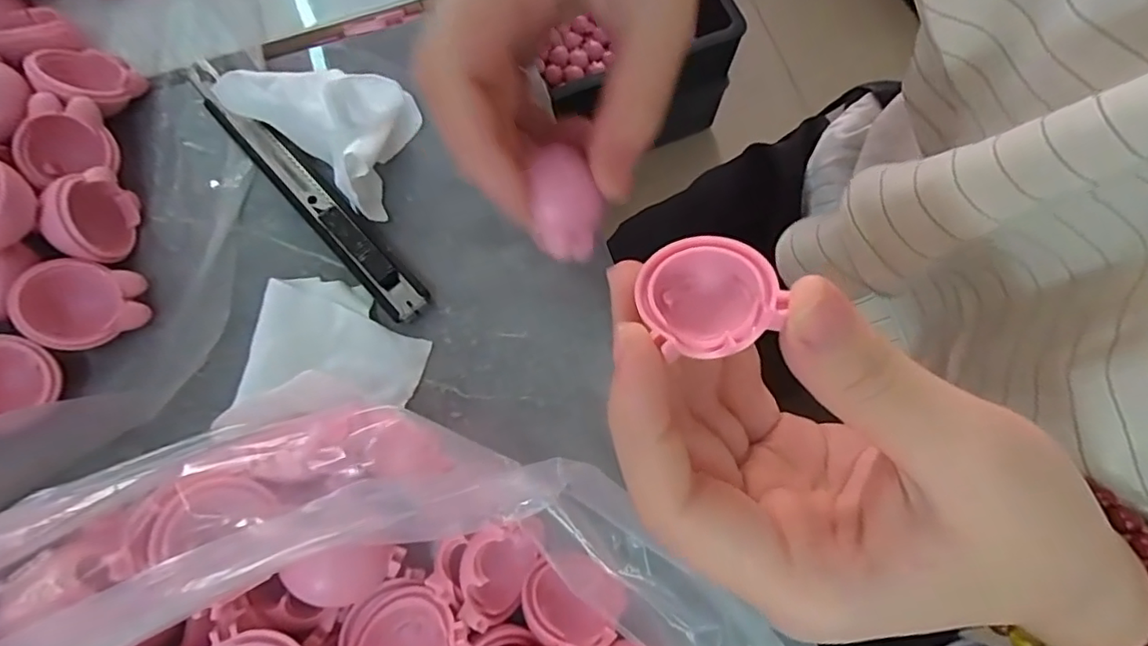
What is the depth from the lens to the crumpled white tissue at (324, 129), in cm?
21.0
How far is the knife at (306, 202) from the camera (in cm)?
21.4
